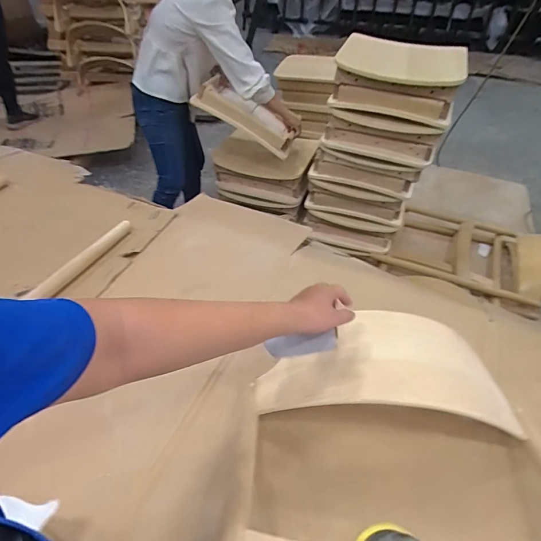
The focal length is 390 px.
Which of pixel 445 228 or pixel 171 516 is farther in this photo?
pixel 445 228

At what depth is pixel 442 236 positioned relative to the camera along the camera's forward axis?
1.916 metres

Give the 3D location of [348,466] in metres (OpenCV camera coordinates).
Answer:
(0.128, 0.324, 0.635)

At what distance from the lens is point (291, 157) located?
5.853 ft

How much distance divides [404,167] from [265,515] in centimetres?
124.4

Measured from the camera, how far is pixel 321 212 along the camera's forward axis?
69.12 inches

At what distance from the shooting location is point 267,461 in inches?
25.40

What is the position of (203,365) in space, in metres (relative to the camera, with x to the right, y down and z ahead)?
(-0.131, 0.186, 0.757)

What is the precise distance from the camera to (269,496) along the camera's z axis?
2.029ft

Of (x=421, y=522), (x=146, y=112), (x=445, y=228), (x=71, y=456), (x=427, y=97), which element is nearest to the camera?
(x=421, y=522)

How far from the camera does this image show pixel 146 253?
1024 mm

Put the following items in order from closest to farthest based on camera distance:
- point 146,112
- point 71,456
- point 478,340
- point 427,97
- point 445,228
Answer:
point 71,456, point 478,340, point 427,97, point 146,112, point 445,228

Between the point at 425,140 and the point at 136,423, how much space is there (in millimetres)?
1243

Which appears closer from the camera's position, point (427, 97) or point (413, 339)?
point (413, 339)

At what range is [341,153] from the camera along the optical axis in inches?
59.59

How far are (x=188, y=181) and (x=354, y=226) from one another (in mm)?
785

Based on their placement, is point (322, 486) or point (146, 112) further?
point (146, 112)

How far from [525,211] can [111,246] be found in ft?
7.054

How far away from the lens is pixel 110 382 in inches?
15.06

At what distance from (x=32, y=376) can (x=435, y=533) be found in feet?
1.970

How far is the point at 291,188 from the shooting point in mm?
1702

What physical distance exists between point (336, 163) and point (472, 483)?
4.015ft

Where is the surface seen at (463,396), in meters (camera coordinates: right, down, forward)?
(0.296, 0.192, 0.589)
